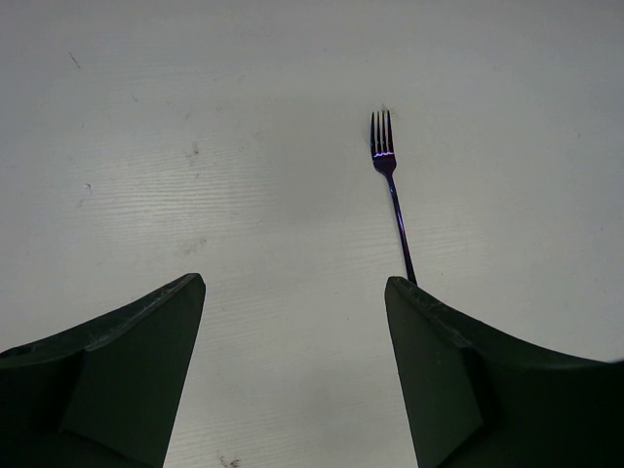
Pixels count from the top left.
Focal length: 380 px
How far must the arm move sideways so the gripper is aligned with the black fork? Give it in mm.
77 mm to the right
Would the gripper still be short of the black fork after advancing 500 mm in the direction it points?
no
